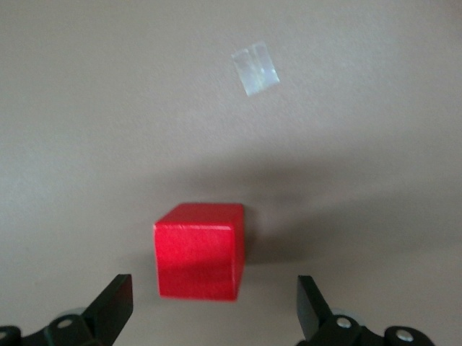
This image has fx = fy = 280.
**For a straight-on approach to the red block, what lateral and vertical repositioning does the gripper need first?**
0.8 cm left and 3.0 cm up, roughly.

